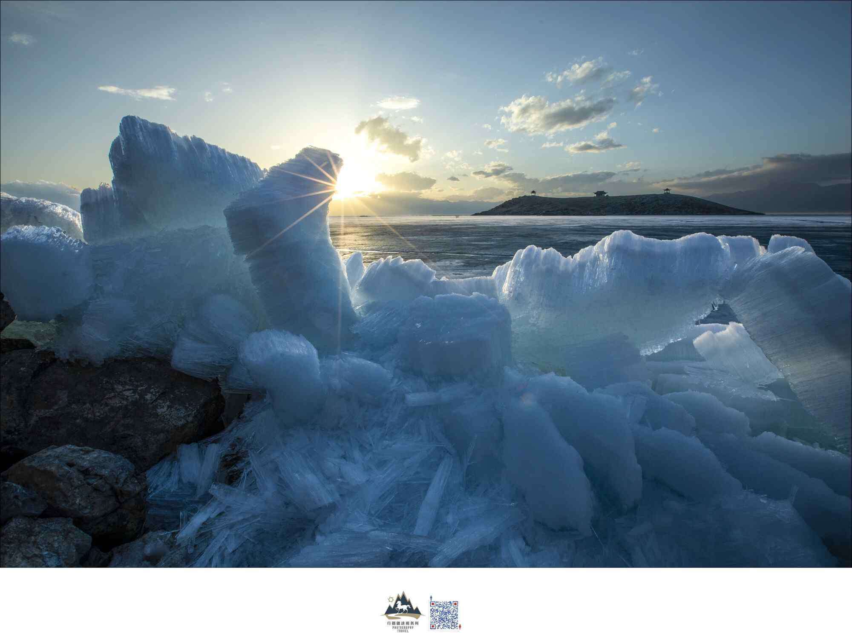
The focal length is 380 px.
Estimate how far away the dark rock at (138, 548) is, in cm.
109.5
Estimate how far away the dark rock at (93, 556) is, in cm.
104.1
